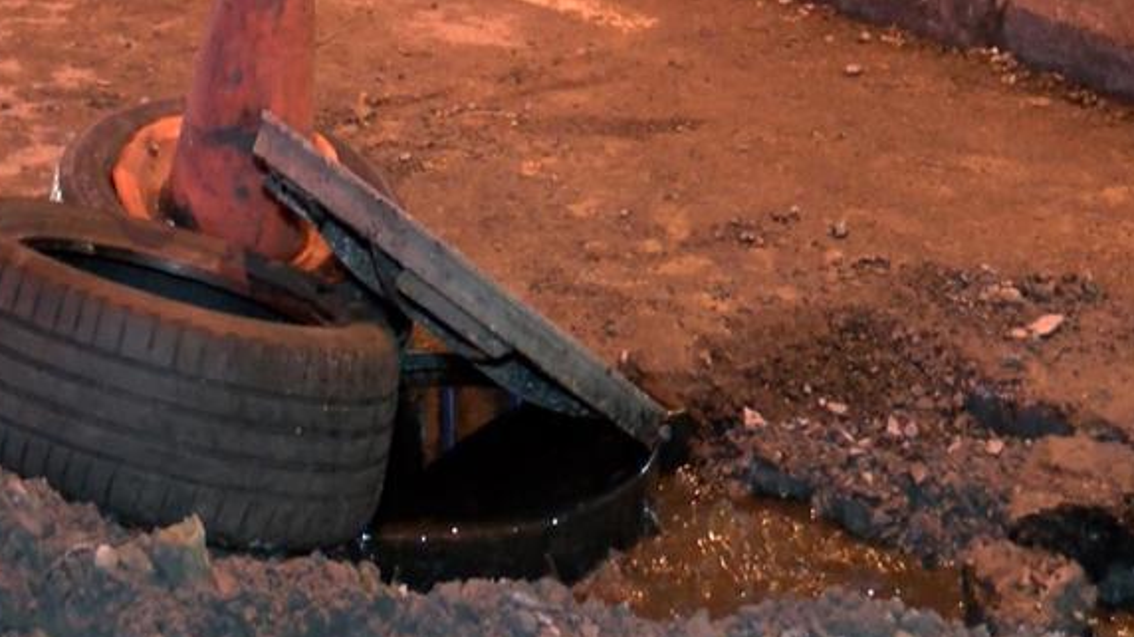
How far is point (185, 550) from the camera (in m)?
2.930
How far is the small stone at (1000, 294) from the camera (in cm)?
446.9
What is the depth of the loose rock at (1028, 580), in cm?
351.7
